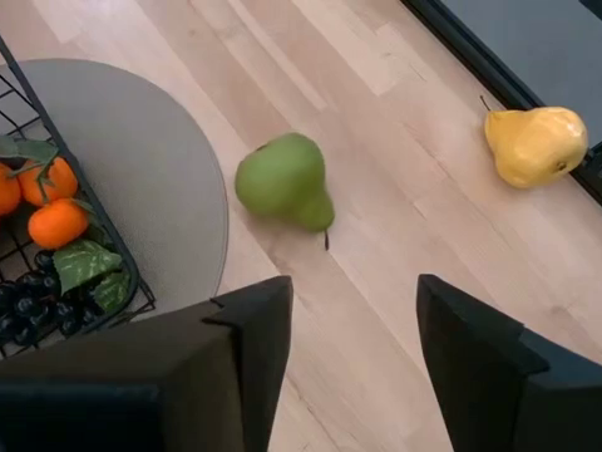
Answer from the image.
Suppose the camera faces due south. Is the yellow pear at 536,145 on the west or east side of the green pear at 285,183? west
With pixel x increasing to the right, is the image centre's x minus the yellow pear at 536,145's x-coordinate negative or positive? negative
